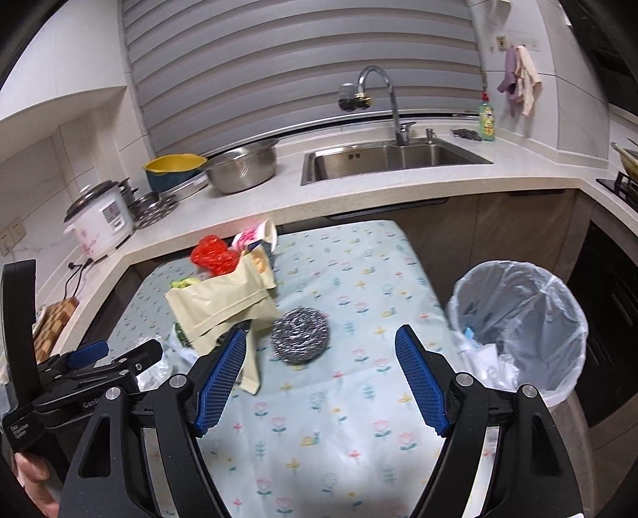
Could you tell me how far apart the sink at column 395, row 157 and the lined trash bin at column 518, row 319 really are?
About 766 mm
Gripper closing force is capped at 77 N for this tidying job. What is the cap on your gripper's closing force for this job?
77 N
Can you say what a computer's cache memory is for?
It keeps frequently used data close to the processor so it can be reached faster.
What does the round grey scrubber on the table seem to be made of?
Metal wire, likely steel
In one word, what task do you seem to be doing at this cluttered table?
Cleaning
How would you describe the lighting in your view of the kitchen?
Bright and fairly even
